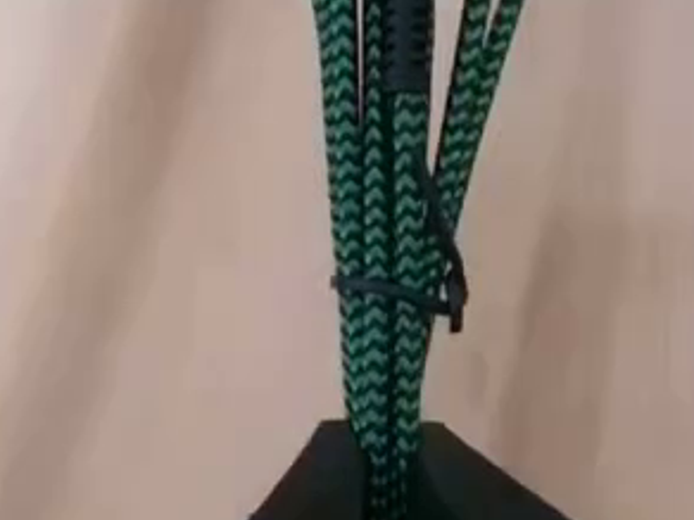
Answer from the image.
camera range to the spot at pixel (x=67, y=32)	10.2 inches
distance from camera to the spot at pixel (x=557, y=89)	8.6 inches
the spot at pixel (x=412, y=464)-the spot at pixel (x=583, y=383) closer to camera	the spot at pixel (x=412, y=464)
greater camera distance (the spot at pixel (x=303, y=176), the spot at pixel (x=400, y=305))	the spot at pixel (x=303, y=176)
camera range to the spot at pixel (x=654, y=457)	7.1 inches
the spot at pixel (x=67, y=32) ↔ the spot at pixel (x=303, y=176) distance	4.0 inches
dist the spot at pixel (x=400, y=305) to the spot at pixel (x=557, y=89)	5.6 inches
